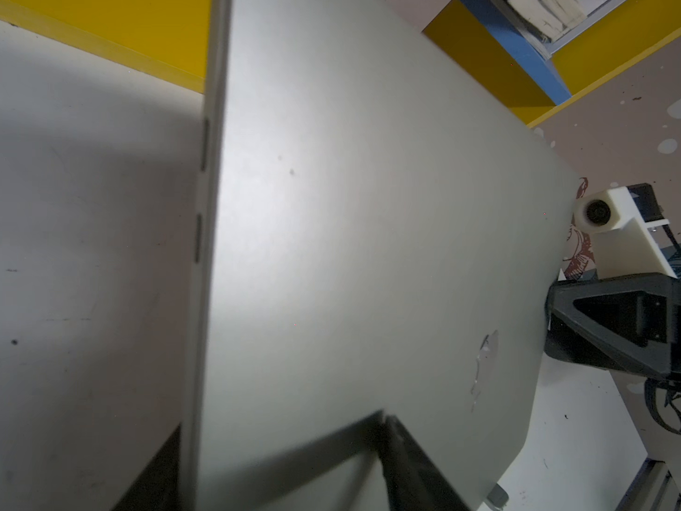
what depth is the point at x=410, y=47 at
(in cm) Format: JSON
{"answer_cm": 8.5}
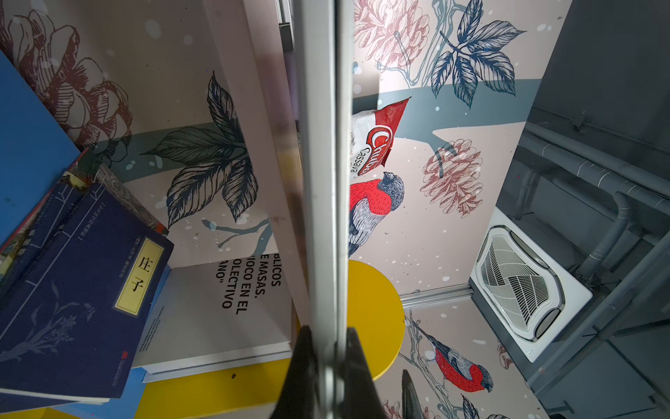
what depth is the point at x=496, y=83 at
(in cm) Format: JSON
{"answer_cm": 49.5}
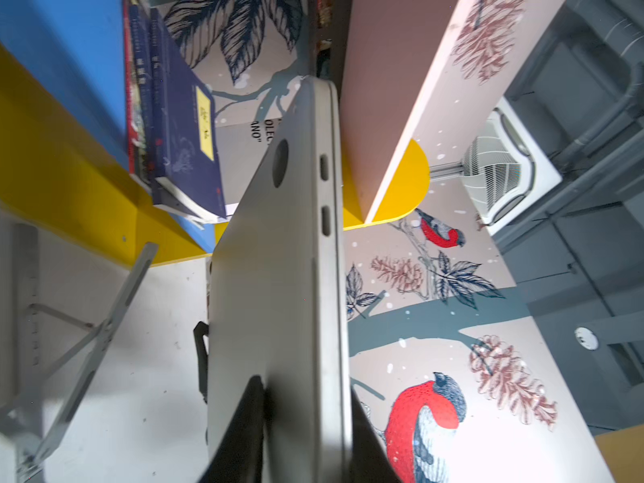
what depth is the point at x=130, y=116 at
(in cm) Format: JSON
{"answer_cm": 22.2}
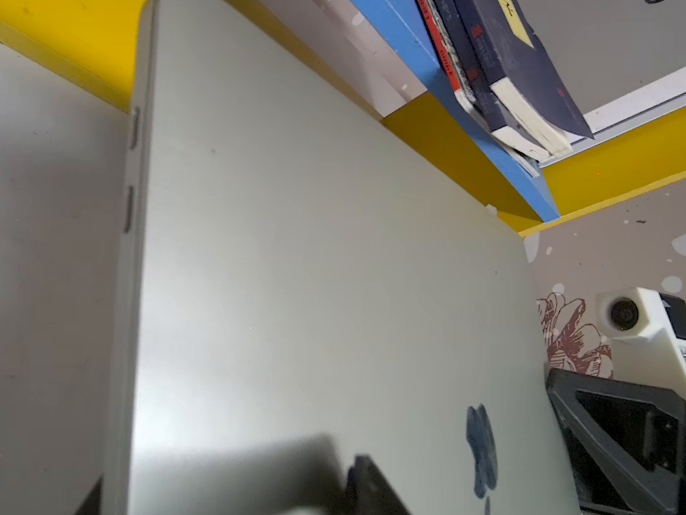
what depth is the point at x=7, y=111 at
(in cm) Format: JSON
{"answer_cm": 17.2}
